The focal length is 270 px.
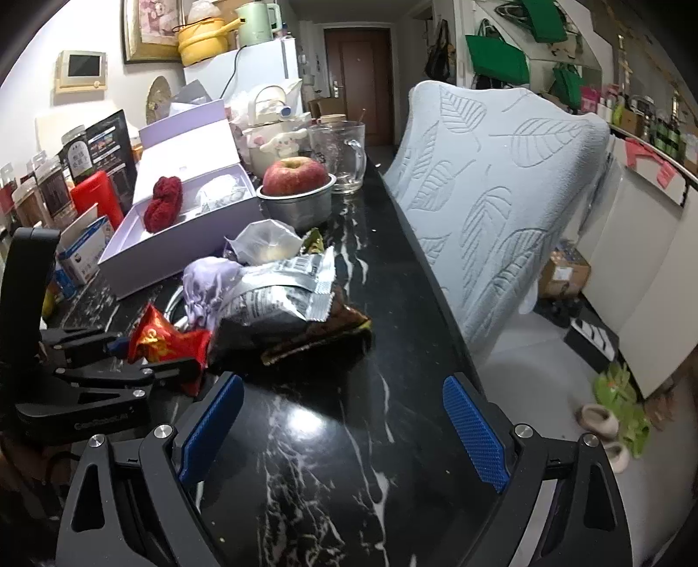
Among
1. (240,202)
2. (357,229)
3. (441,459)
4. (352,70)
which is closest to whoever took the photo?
(441,459)

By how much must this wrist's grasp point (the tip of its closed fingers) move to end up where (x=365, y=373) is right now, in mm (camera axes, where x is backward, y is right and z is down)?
(-49, 14, 15)

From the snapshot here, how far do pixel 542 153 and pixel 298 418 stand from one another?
36.4cm

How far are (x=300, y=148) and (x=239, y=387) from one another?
1.596 ft

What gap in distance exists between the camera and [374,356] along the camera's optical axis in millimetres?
187

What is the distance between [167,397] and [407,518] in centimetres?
18.6

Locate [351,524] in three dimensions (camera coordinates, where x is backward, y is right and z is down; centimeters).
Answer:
(-10.6, 0.4, 12.1)

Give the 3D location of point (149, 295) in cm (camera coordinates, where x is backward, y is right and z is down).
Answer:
(-25.8, -22.9, -0.2)

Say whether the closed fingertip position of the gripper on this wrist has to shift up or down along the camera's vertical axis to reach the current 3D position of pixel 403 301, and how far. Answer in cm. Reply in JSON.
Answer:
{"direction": "up", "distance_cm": 3.3}

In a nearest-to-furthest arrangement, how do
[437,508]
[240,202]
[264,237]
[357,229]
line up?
1. [437,508]
2. [264,237]
3. [240,202]
4. [357,229]

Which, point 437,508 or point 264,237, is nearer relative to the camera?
point 437,508

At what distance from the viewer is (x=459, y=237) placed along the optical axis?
1.202 feet

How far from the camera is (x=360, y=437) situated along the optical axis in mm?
145

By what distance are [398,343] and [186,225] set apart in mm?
253

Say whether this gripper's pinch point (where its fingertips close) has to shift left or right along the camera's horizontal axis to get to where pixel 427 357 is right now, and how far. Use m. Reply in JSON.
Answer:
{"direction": "right", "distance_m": 0.059}

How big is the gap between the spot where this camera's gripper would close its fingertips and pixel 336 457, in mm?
57

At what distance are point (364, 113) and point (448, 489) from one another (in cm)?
405.6

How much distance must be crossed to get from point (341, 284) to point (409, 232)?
124 mm

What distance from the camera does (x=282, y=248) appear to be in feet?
0.680

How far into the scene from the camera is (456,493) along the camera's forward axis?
11.2cm

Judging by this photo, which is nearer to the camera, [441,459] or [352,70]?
[441,459]

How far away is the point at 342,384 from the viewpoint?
0.173 meters

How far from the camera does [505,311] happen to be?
0.298 m

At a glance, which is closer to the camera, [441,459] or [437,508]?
[437,508]

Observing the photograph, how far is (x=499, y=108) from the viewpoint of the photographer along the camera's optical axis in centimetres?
30.2

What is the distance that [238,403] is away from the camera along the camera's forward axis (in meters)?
0.106

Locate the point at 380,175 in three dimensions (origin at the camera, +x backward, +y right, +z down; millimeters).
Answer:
(-463, 68, -229)
